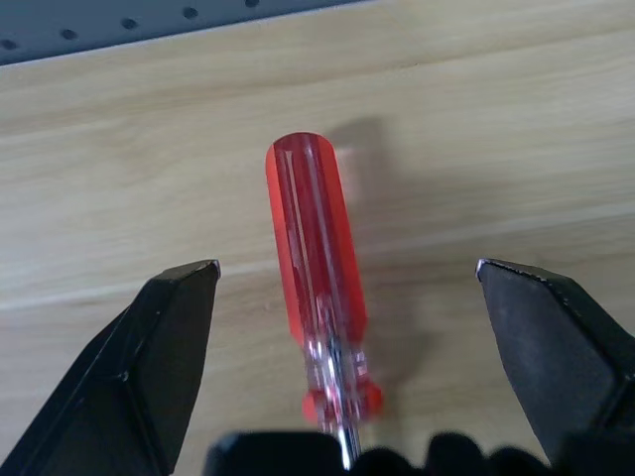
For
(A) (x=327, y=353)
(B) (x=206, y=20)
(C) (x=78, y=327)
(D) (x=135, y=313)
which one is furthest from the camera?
(B) (x=206, y=20)

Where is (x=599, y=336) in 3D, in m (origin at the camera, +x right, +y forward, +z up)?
(0.047, 0.065, -0.016)

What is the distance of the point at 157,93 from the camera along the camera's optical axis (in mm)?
151

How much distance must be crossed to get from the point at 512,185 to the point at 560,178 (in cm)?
1.6

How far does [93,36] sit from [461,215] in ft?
0.543

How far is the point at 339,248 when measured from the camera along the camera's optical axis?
0.118 m

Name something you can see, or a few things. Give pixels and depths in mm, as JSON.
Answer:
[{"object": "red-handled screwdriver", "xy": [315, 298], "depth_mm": 114}]

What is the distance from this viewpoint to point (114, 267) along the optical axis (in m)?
0.135

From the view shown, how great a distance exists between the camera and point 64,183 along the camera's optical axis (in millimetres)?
146

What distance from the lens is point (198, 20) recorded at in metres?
0.162

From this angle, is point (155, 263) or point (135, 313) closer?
point (135, 313)

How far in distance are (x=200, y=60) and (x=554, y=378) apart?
0.509 ft

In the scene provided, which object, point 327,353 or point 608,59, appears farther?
point 608,59

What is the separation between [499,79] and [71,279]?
0.168 metres

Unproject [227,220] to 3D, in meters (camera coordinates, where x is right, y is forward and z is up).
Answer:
(-0.031, 0.135, 0.007)

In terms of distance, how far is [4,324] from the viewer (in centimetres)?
13.3

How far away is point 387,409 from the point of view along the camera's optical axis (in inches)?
4.57

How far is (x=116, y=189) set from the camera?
143mm
